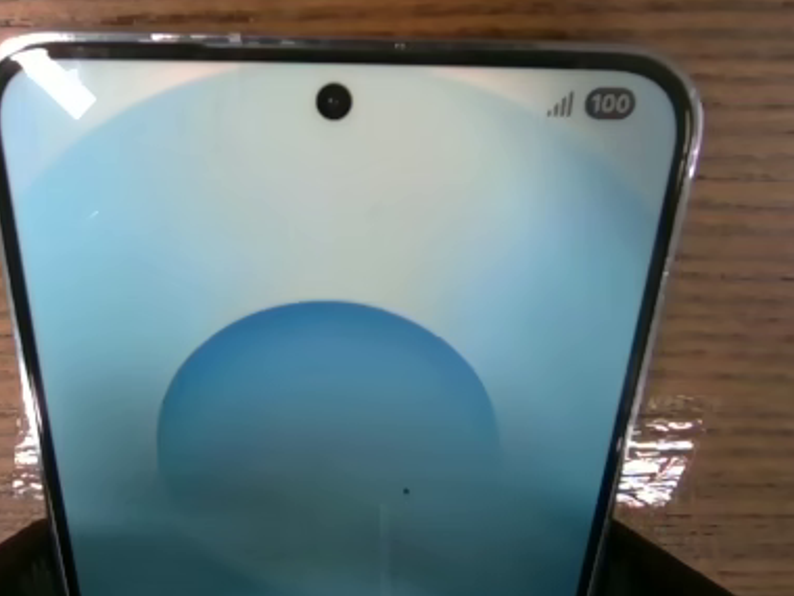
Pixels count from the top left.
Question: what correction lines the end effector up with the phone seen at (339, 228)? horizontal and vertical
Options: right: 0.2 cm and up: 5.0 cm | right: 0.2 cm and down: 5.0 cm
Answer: right: 0.2 cm and up: 5.0 cm

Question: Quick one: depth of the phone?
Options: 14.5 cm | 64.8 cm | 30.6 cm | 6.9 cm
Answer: 6.9 cm

